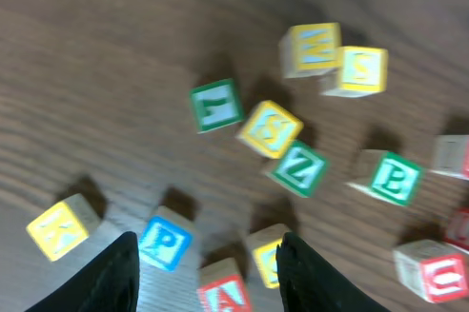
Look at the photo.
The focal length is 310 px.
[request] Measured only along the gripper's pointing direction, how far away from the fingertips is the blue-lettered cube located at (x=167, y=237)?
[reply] 8.6 cm
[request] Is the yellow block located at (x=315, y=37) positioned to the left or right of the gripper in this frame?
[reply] right
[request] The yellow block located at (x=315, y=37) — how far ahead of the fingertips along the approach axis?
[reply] 14.8 cm
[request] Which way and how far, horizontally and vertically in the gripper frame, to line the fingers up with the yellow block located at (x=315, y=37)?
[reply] right 7.4 cm, then up 4.3 cm
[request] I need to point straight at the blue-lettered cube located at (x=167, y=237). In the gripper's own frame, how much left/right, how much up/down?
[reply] left 2.6 cm, then down 7.7 cm
